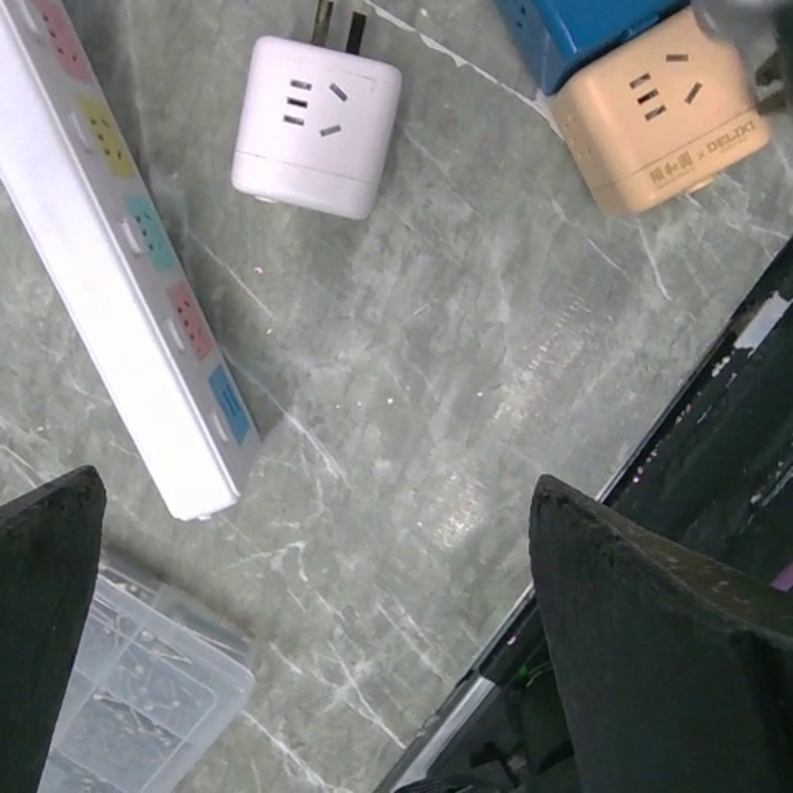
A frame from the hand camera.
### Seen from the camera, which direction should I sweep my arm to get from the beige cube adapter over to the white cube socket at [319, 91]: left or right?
left

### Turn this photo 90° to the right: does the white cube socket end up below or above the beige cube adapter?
above

